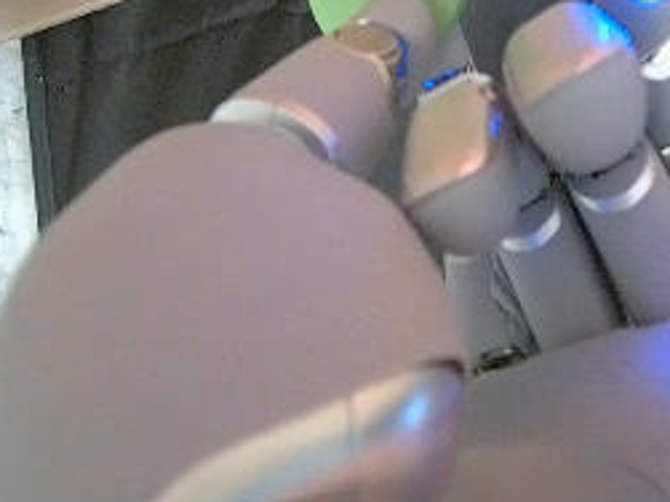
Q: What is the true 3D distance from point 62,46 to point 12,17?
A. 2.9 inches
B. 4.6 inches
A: A
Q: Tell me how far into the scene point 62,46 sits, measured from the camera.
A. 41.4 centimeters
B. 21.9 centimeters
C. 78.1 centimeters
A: C
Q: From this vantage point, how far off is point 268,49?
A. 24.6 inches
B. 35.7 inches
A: A
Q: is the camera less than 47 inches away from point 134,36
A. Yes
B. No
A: A
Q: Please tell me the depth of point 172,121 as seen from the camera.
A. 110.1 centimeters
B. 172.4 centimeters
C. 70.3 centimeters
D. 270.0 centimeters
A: C
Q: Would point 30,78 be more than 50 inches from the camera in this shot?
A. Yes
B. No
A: B
